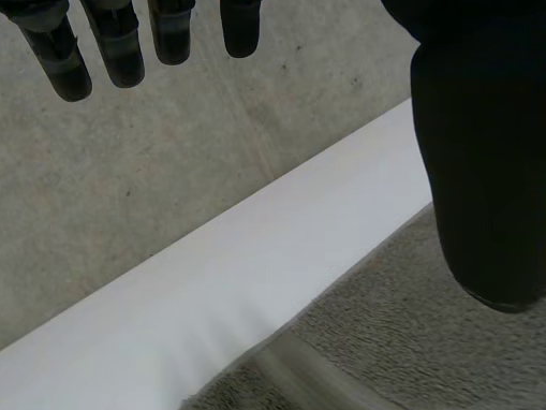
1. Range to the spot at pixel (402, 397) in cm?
23.3
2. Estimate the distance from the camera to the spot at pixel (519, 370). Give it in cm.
21.9
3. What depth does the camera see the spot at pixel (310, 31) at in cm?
68.3
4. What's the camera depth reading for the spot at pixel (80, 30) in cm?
55.4
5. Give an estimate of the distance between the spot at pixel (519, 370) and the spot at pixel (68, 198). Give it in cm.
55.7
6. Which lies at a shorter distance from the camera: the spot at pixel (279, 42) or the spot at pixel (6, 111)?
spot at pixel (6, 111)
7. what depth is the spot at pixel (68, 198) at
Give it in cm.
57.8
